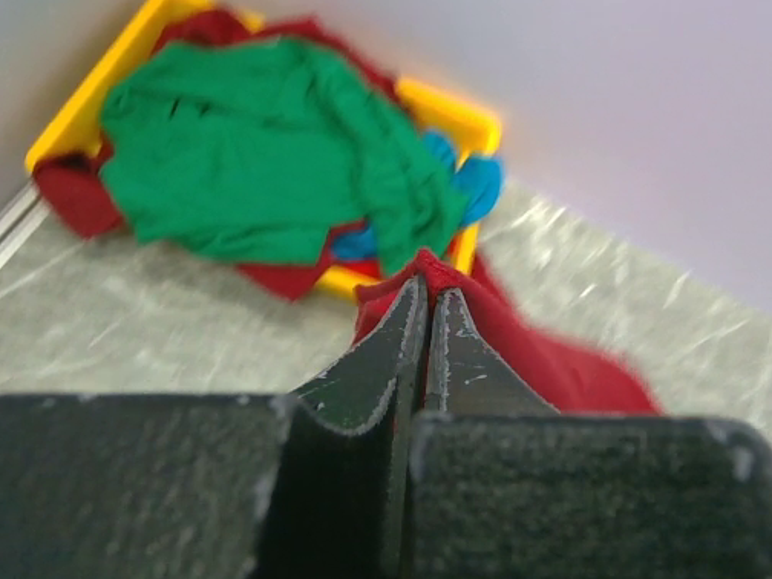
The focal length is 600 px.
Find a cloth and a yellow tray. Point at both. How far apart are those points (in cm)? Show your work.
Cloth: pixel (256, 144), depth: about 53.1 cm
Yellow tray: pixel (474, 127), depth: about 65.5 cm
Offset in the image plane: about 19.9 cm
Depth offset = 65.5 - 53.1 = 12.4 cm
Total distance = sqrt(offset in the image plane^2 + depth offset^2) = sqrt(19.9^2 + 12.4^2) = 23.4 cm
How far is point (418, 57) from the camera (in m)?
0.622
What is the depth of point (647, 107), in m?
0.586
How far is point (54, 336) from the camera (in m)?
0.471
